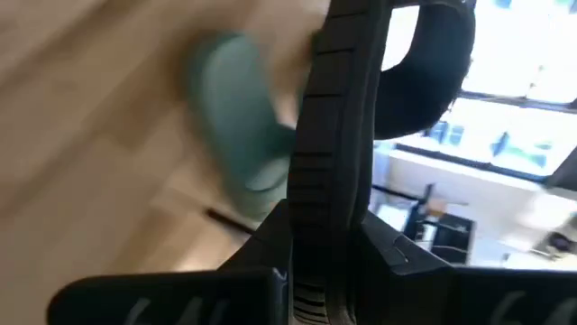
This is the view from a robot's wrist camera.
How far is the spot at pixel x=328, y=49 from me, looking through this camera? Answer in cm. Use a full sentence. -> In this image, the depth of the spot at pixel x=328, y=49 is roughly 9.0 centimeters.
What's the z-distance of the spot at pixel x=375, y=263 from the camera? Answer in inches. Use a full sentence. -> In camera coordinates, the spot at pixel x=375, y=263 has a depth of 2.7 inches.
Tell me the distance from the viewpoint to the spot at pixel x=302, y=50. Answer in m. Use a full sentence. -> The spot at pixel x=302, y=50 is at a depth of 0.396 meters.
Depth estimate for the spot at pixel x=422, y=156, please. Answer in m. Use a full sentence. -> The distance between the lens and the spot at pixel x=422, y=156 is 3.902 meters.
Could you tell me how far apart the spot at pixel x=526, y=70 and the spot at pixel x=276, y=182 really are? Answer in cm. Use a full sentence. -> The spot at pixel x=276, y=182 lies at a distance from the spot at pixel x=526, y=70 of about 356.3 centimeters.
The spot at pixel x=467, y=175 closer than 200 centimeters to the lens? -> nope
